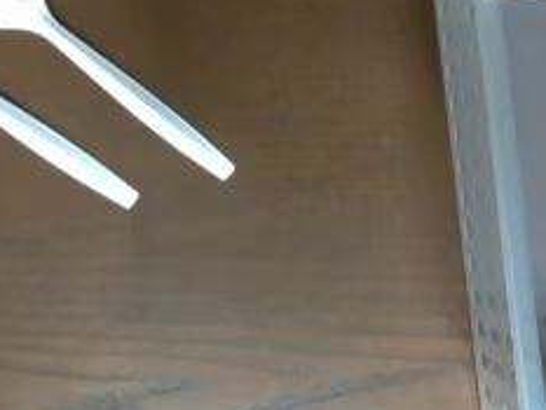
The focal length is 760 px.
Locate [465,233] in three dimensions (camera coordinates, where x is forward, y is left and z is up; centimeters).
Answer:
(32.9, -8.2, -1.2)

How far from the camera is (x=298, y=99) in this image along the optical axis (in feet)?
1.08

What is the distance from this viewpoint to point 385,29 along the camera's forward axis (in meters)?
0.33

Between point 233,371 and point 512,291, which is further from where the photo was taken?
point 233,371

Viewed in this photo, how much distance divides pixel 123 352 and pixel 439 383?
136mm

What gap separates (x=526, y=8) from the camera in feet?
1.10

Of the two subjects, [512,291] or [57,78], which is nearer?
[512,291]

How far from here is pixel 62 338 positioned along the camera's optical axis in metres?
0.32

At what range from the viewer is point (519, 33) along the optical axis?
33.5 centimetres

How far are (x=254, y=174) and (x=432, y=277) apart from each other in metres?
0.09

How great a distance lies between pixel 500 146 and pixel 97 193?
168 mm

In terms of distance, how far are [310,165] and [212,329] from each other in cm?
8.2

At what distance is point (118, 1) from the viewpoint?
32.6 centimetres

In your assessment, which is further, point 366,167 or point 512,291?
point 366,167

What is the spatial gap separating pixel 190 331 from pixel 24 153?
10.4 centimetres

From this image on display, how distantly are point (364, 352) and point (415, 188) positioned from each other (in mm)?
74

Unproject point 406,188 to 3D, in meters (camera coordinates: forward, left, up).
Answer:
(0.332, -0.058, 0.007)

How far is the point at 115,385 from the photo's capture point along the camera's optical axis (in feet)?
1.06

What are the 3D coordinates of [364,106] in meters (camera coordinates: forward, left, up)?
(0.332, -0.040, 0.043)

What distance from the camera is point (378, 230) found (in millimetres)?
331

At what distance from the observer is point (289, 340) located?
1.075 ft
